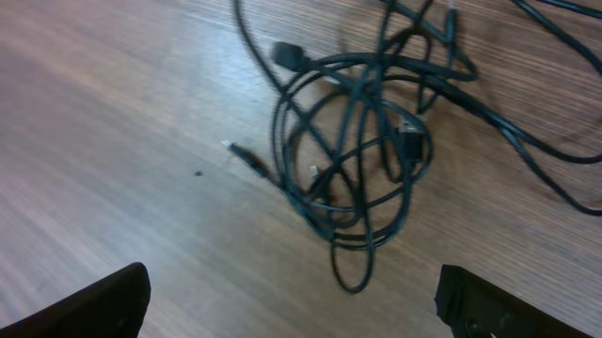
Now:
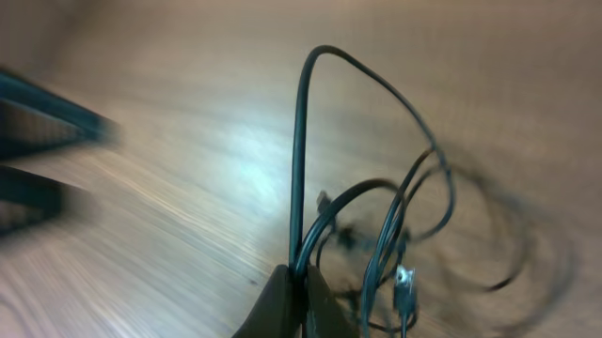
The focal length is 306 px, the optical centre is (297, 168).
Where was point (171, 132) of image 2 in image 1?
out of view
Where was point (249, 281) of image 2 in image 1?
[194, 172]
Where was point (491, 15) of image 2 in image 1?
out of view
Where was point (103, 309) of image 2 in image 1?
[31, 209]
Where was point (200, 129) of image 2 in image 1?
out of view
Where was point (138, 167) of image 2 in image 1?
[45, 31]
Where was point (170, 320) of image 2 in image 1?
[108, 220]
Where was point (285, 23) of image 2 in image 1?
out of view
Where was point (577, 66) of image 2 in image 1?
out of view
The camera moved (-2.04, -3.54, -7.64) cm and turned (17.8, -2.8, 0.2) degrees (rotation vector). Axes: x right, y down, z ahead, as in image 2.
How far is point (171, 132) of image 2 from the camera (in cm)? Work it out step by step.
Same point in image 1: out of view, so can't triangulate
Depth ~ 43.1 cm
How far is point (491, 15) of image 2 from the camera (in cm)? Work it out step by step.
Same point in image 1: out of view, so can't triangulate
Depth ~ 31.8 cm
